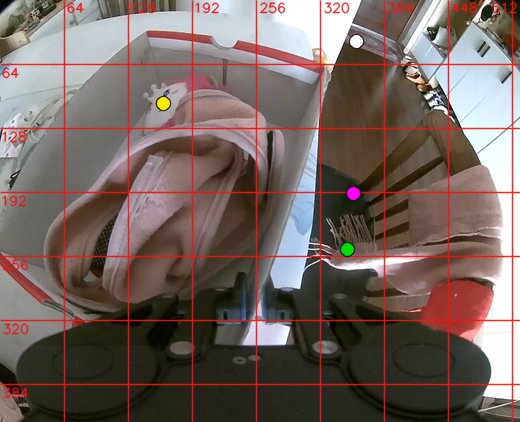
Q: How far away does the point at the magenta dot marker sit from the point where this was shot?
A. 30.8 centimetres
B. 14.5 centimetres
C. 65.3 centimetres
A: C.
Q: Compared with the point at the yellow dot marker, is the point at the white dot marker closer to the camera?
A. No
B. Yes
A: A.
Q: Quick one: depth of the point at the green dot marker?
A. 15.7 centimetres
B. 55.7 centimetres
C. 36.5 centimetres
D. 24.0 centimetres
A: B.
